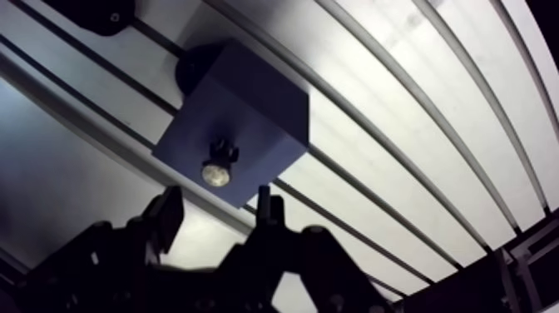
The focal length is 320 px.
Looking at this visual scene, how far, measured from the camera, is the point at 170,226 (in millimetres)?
148

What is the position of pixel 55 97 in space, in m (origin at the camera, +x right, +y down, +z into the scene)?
(-0.224, -0.068, 0.261)

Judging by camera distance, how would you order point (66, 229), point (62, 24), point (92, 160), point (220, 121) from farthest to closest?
point (66, 229) > point (92, 160) > point (62, 24) > point (220, 121)

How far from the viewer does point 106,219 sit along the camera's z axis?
35.3cm

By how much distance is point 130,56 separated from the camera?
0.231m

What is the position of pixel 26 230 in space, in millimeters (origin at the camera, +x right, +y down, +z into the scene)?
(-427, 111, 412)

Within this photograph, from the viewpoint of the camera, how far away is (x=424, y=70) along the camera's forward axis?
21.7cm

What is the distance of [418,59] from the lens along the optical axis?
0.213 meters

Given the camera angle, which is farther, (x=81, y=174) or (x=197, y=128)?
(x=81, y=174)

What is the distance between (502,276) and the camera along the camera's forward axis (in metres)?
1.593

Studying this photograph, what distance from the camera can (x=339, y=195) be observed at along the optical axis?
308 millimetres

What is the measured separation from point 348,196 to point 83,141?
27.1 centimetres

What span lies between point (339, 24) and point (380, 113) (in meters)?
0.081

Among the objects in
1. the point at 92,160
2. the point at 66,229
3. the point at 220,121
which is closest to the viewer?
the point at 220,121

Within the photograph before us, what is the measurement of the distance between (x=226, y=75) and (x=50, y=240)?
0.452 m

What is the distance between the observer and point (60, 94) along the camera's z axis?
10.19 inches

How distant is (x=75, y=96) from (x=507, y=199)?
1.552 ft

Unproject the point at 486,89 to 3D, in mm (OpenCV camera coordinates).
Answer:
(181, -66, 227)

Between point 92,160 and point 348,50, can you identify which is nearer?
point 348,50

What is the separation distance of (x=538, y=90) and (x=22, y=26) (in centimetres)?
48.3

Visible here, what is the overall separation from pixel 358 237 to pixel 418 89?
187mm

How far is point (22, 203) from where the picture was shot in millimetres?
365

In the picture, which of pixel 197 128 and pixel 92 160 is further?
pixel 92 160
